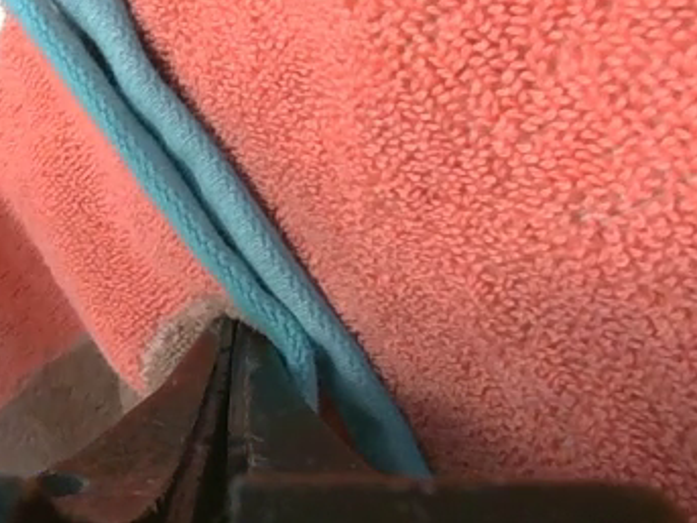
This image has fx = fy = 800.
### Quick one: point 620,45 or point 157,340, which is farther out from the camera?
Point 157,340

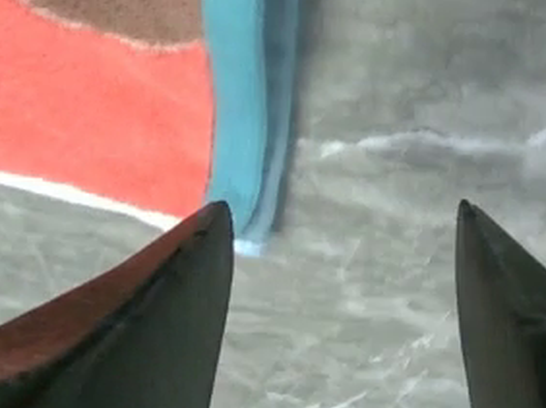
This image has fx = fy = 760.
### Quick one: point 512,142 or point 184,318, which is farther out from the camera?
Point 512,142

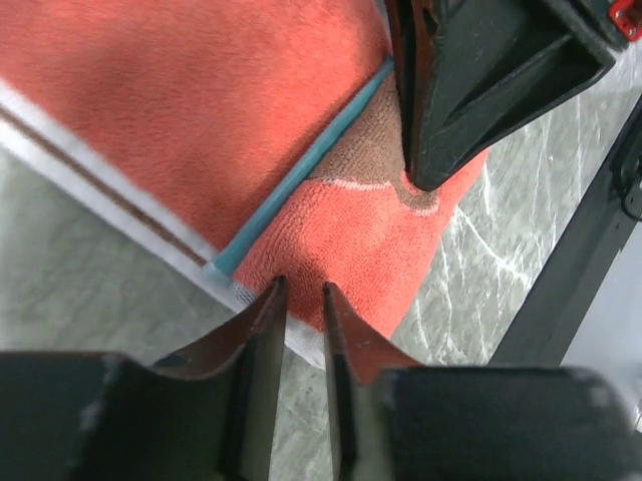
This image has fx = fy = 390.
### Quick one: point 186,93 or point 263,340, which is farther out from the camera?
Point 186,93

